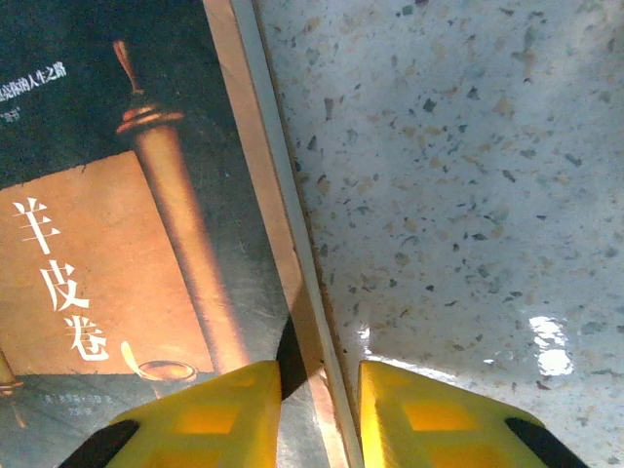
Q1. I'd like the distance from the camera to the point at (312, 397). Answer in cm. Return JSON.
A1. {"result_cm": 9.2}

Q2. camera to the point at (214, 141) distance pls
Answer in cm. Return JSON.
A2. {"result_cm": 7.7}

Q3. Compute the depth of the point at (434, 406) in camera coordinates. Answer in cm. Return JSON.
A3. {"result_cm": 7.0}

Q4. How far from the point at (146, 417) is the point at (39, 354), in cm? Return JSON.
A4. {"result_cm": 7.8}

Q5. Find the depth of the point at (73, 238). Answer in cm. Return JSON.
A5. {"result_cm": 9.8}

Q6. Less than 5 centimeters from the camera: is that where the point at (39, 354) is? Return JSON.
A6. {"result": false}

